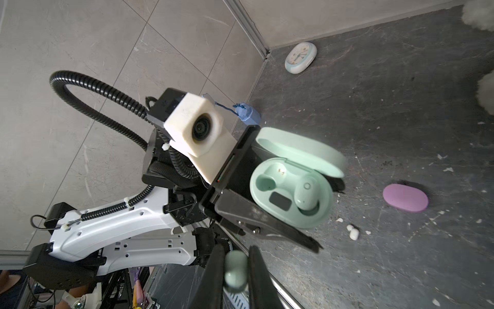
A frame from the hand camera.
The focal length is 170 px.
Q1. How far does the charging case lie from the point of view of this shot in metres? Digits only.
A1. 0.119

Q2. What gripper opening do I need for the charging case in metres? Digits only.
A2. 0.055

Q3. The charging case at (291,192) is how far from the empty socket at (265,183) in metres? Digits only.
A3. 0.021

